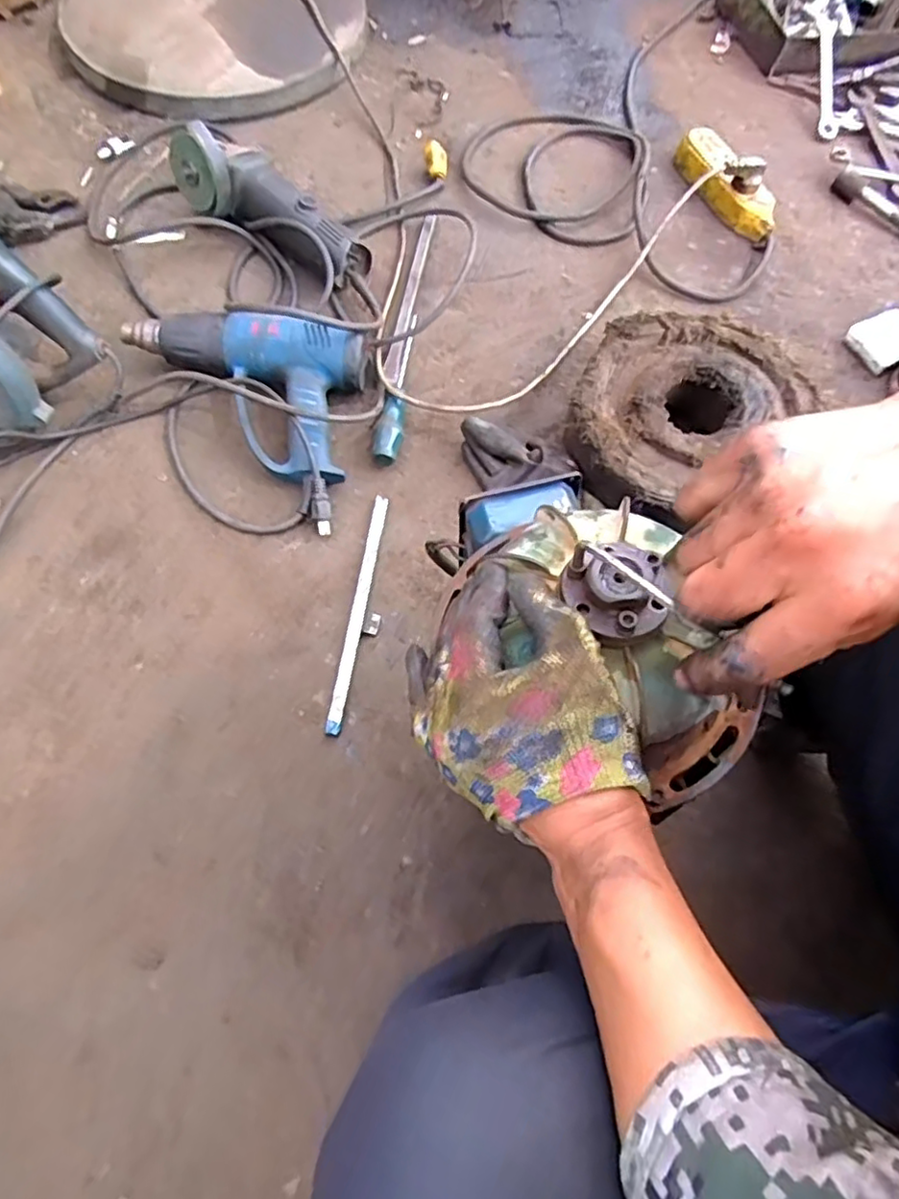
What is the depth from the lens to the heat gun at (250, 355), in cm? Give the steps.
Opposite edges: (120, 332), (364, 385)
True size parallel to the image plane ≈ 26.9 cm
Size in pixels = √((364 - 120)² + (385 - 332)²) = 250 px
Focal length ≈ 650 px
Depth = focal length × true size / size in pixels = 650 × 26.9 / 250 = 69.9 cm
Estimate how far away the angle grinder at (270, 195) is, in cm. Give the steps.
Opposite edges: (169, 151), (371, 256)
True size parallel to the image plane ≈ 28.0 cm
Size in pixels = √((371 - 169)² + (256 - 151)²) = 228 px
Depth = focal length × true size / size in pixels = 650 × 28.0 / 228 = 79.8 cm
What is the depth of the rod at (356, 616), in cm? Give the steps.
Opposite edges: (383, 497), (332, 737)
True size parallel to the image plane ≈ 24.6 cm
Size in pixels = √((383 - 332)² + (737 - 497)²) = 245 px
Depth = focal length × true size / size in pixels = 650 × 24.6 / 245 = 65.3 cm
